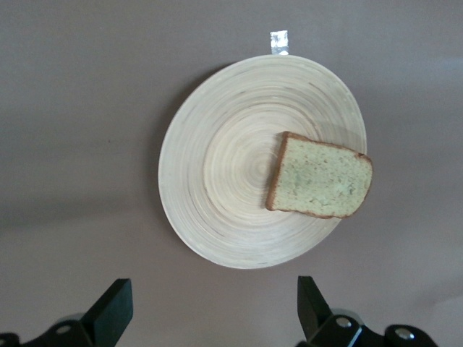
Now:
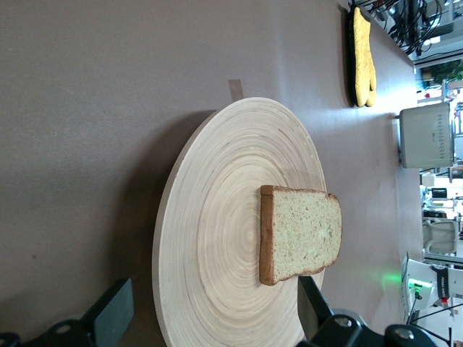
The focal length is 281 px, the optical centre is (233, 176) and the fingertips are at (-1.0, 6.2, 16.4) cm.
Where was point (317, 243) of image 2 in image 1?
[329, 194]
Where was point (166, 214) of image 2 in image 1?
[168, 134]
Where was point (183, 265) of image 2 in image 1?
[187, 170]
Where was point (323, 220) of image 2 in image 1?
[344, 176]
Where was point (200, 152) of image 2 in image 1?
[207, 97]
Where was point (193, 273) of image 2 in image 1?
[196, 178]
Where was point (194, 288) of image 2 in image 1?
[195, 187]
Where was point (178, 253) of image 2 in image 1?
[182, 161]
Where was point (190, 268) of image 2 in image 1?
[194, 174]
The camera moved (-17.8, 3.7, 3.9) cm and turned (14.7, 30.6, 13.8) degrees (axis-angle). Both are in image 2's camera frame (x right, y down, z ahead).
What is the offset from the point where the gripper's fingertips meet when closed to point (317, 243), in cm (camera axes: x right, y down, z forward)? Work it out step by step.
Match in image 1: (329, 194)
Lens distortion: small
Without the rotation = (329, 194) rotated by (-14.7, -30.6, -13.8) degrees = (187, 262)
Parallax in x = 187 - 317 = -130 px
Pixels from centre = 187 - 233 = -46 px
Depth = (focal length * move right - pixels from centre * move ahead) / parallax = (281 * (-17.8) - (-46) * 3.9) / (-130) = (-5001.8 - (-179.4)) / (-130) = -4822.4 / (-130) = 37.1 cm
Right of the camera = (x - centre x) * depth / focal length = (317 - 233) * 37.1 / 281 = 11.1 cm
Down from the camera = (y - centre y) * depth / focal length = (243 - 176) * 37.1 / 281 = 8.8 cm
From the fingertips = (right, down, depth) - fingertips = (11.1, 8.8, 37.1) - (-1.0, 6.2, 16.4) = (12.1, 2.6, 20.7) cm
If I closed now, would that point be between the fingertips? no
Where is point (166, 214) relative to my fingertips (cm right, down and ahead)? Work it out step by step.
Match in image 1: (168, 134)
Lens distortion: small
Without the rotation = (168, 134) rotated by (-14.7, -30.6, -13.8) degrees = (-37, 252)
Parallax in x = -37 - 166 = -203 px
Pixels from centre = -37 - 233 = -270 px
Depth = (focal length * move right - pixels from centre * move ahead) / parallax = (281 * (-17.8) - (-270) * 3.9) / (-203) = (-5001.8 - (-1053)) / (-203) = -3948.8 / (-203) = 19.5 cm
Right of the camera = (x - centre x) * depth / focal length = (166 - 233) * 19.5 / 281 = -4.6 cm
Down from the camera = (y - centre y) * depth / focal length = (214 - 176) * 19.5 / 281 = 2.6 cm
From the fingertips = (right, down, depth) - fingertips = (-4.6, 2.6, 19.5) - (-1.0, 6.2, 16.4) = (-3.6, -3.6, 3.1) cm
If I closed now, would that point be between the fingertips? no
